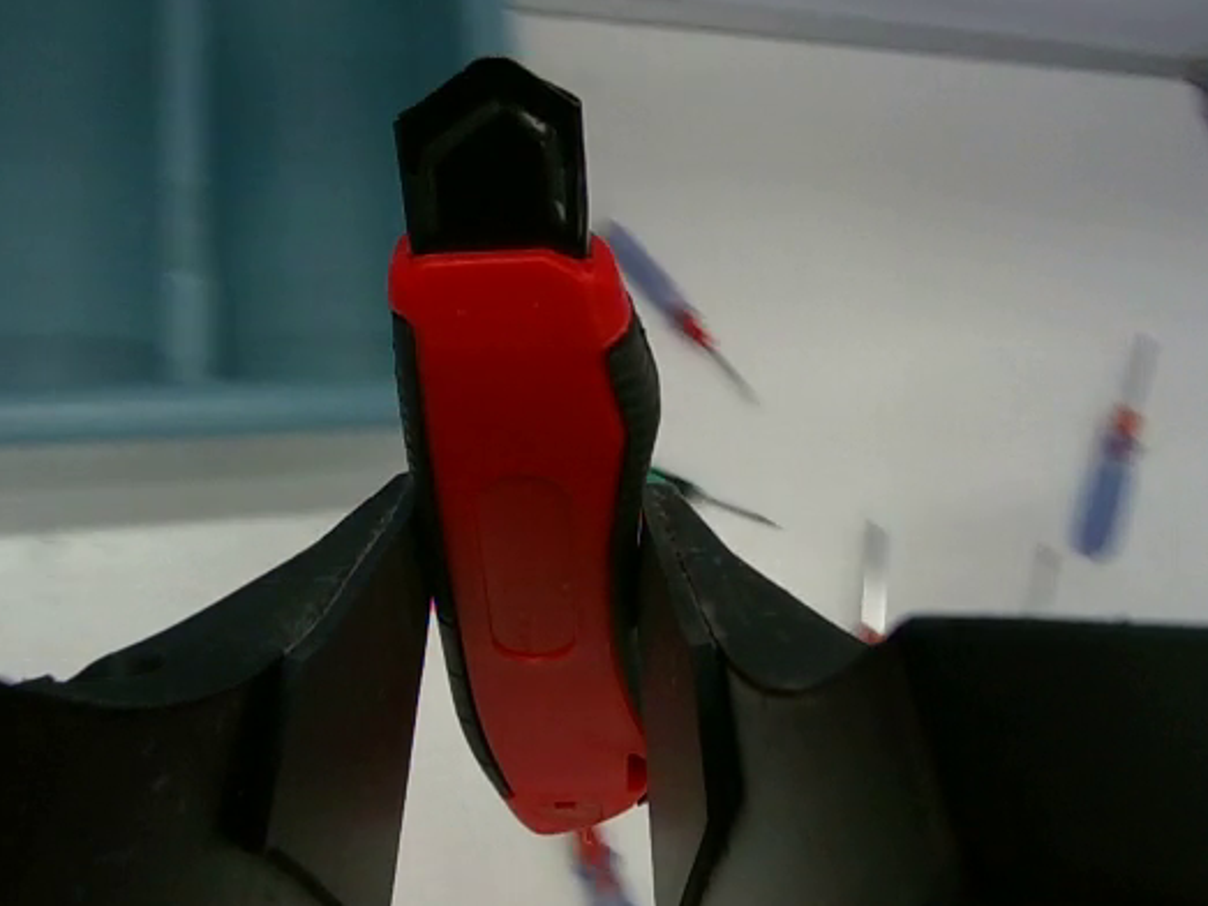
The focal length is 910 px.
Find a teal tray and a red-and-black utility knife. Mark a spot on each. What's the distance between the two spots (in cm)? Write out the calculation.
Teal tray: at (135, 49), depth ≈ 42.6 cm
Red-and-black utility knife: at (530, 389), depth ≈ 10.5 cm
Offset in the image plane ≈ 25.9 cm
Depth offset = 42.6 − 10.5 = 32.1 cm
Straight-line distance = √(offset in the image plane² + depth offset²) = √(25.9² + 32.1²) = 41.2 cm
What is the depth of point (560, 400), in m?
0.106
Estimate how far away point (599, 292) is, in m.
0.099
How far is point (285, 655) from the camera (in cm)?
7.6
